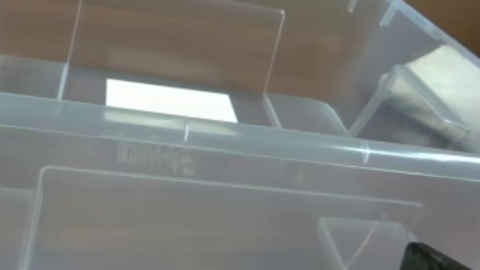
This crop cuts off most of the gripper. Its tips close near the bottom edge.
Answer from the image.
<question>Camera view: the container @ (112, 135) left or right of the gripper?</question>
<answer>Left</answer>
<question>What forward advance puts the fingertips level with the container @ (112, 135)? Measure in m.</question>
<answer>0.082 m</answer>
